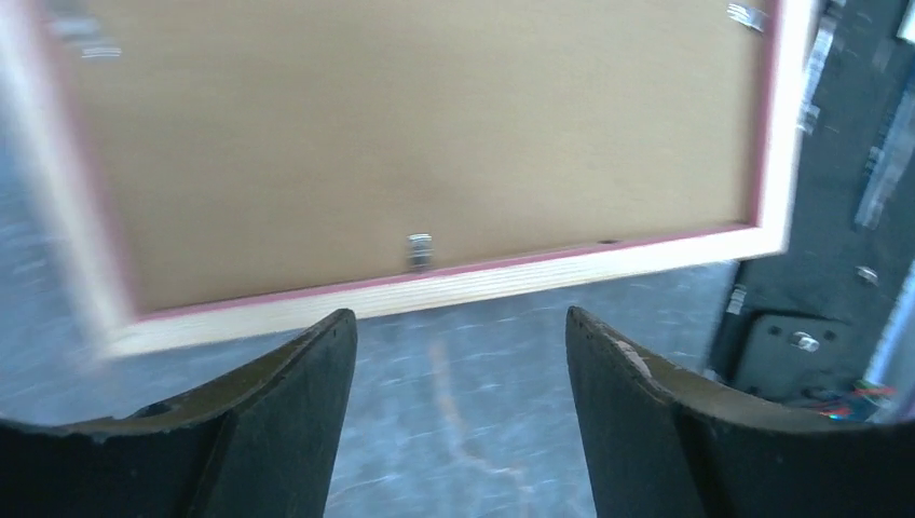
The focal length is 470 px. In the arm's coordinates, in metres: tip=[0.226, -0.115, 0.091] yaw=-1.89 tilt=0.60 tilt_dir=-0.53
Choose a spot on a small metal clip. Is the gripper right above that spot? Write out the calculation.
Small metal clip: pixel (421, 240)
Spot straight below the gripper: (434, 246)
Error right in the image ≈ -0.007 m
Error up in the image ≈ 0.004 m
Image right, in the arm's axes = (cos(yaw), sin(yaw)) = (cos(-1.89), sin(-1.89)) = (-0.314, -0.949)
Image up, in the arm's axes = (-sin(yaw), cos(yaw)) = (0.949, -0.314)
Move = error right · image right + error up · image up = -0.007 · (-0.314, -0.949) + 0.004 · (0.949, -0.314) = (0.006, 0.005) m
New position = tip + move = (0.226, -0.115) + (0.006, 0.005) = (0.232, -0.110) m
Distance to move = √(0.006² + 0.005²) = 0.008 m
Lined up (within 0.02 m)? 0.008 < 0.02, so yes
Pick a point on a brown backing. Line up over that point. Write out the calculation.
Brown backing: pixel (315, 128)
Spot straight below the gripper: (434, 246)
Error right in the image ≈ -0.053 m
Error up in the image ≈ 0.057 m
Image right, in the arm's axes = (cos(yaw), sin(yaw)) = (cos(-1.89), sin(-1.89)) = (-0.314, -0.949)
Image up, in the arm's axes = (-sin(yaw), cos(yaw)) = (0.949, -0.314)
Move = error right · image right + error up · image up = -0.053 · (-0.314, -0.949) + 0.057 · (0.949, -0.314) = (0.071, 0.032) m
New position = tip + move = (0.226, -0.115) + (0.071, 0.032) = (0.297, -0.083) m
Distance to move = √(0.071² + 0.032²) = 0.078 m
Lined up already (within 0.02 m)? 0.078 ≥ 0.02, so no
